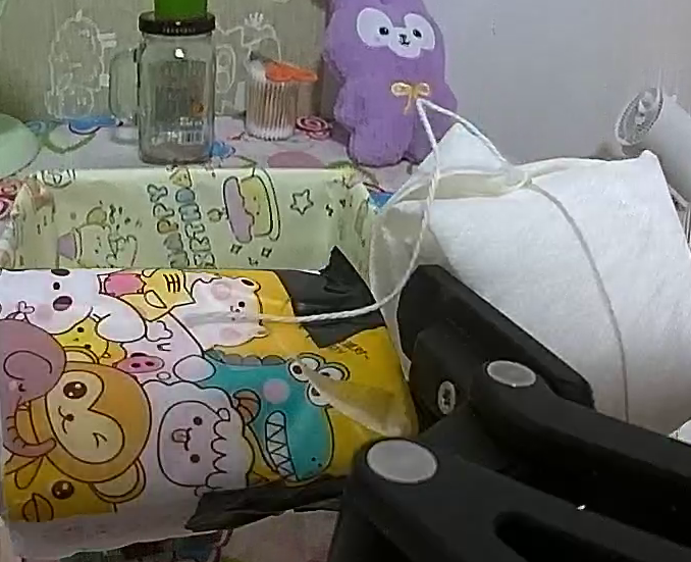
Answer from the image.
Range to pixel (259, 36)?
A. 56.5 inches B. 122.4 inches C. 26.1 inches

C

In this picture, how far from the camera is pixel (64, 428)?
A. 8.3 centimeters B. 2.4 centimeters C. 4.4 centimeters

A

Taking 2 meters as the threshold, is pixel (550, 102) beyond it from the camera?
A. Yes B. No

B

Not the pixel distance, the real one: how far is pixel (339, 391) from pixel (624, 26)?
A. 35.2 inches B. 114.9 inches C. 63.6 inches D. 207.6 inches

A

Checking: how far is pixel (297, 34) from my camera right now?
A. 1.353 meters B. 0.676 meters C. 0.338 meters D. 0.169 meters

B

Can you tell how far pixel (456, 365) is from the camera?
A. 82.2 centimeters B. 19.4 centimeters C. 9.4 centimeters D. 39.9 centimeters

C

